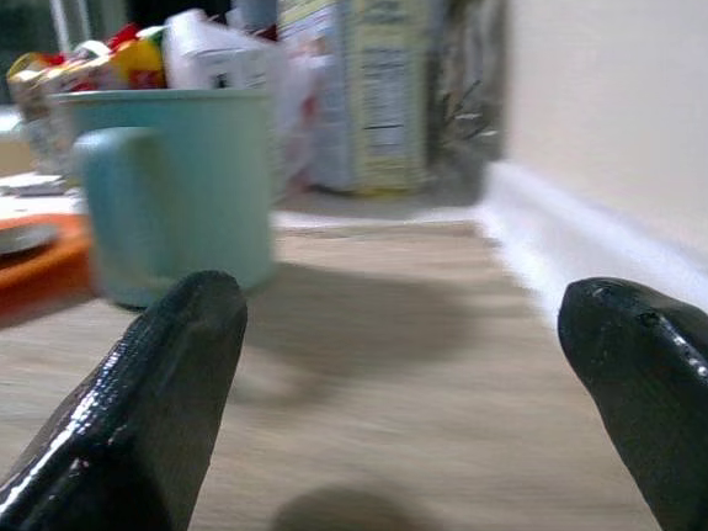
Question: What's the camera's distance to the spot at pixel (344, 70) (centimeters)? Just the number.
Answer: 37.6

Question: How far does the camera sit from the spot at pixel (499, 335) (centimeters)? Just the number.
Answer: 16.0

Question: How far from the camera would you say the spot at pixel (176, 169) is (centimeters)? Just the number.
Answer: 17.3

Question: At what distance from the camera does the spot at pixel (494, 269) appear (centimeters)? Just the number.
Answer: 22.1

